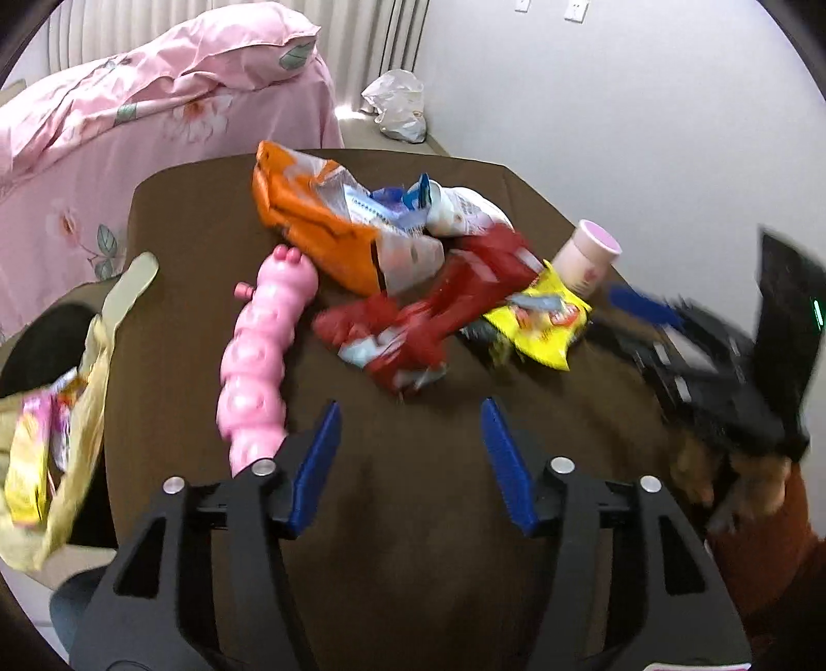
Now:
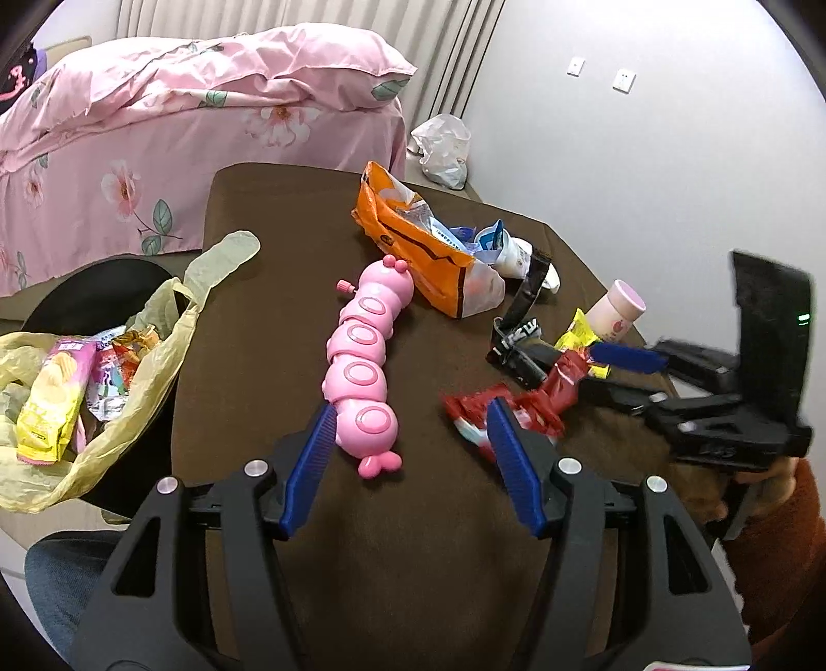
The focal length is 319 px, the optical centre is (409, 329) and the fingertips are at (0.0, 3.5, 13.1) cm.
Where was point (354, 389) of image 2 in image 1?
[240, 418]
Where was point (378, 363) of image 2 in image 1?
[271, 379]
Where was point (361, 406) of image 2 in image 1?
[250, 435]
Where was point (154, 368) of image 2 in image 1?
[82, 420]
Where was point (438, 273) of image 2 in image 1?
[347, 253]
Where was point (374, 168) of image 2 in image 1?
[268, 148]
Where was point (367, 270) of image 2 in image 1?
[263, 267]
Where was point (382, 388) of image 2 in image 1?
[275, 410]
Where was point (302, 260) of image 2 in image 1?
[207, 269]
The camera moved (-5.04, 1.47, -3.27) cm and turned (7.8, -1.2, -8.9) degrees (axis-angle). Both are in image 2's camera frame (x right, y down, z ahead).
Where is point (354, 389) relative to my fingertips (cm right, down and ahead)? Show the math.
Same point in image 1: (240, 418)
Lens distortion: too large to triangulate
Estimated depth ≈ 14.8 cm
Right of the camera = (x - centre x) × depth / focal length = (354 - 409) × 14.8 / 319 = -2.6 cm
Down from the camera = (y - centre y) × depth / focal length = (389 - 329) × 14.8 / 319 = 2.8 cm
Offset = (right, down, depth) - fingertips = (-2.6, 2.8, 14.8) - (0.0, 3.5, 13.1) = (-2.6, -0.7, 1.7) cm
Would the fingertips close on that exact spot? no
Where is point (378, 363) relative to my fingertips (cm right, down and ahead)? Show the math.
Same point in image 1: (271, 379)
Lens distortion: too large to triangulate
Estimated depth ≈ 17.1 cm
Right of the camera = (x - centre x) × depth / focal length = (378 - 409) × 17.1 / 319 = -1.7 cm
Down from the camera = (y - centre y) × depth / focal length = (363 - 329) × 17.1 / 319 = 1.8 cm
Offset = (right, down, depth) - fingertips = (-1.7, 1.8, 17.1) - (0.0, 3.5, 13.1) = (-1.7, -1.7, 4.0) cm
Would the fingertips close on that exact spot? no
